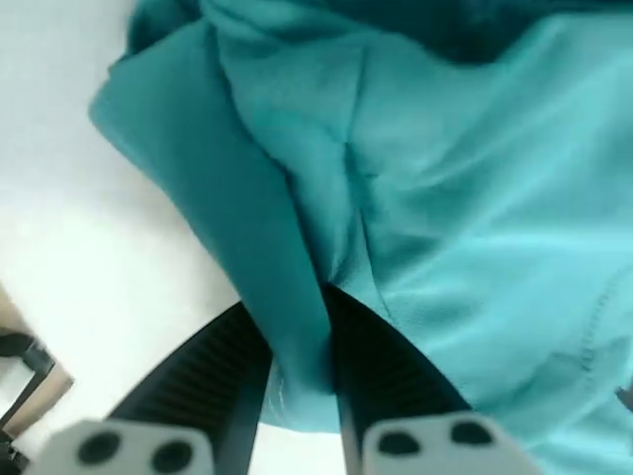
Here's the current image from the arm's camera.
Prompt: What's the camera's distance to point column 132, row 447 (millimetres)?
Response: Close to 70 mm.

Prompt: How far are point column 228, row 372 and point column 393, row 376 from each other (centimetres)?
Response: My estimate is 3.5 cm.

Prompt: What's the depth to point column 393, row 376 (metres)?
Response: 0.095 m, roughly.

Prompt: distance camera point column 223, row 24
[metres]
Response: Depth: 0.096 m.

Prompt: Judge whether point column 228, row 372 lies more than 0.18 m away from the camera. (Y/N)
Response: N

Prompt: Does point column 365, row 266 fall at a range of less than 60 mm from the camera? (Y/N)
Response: N

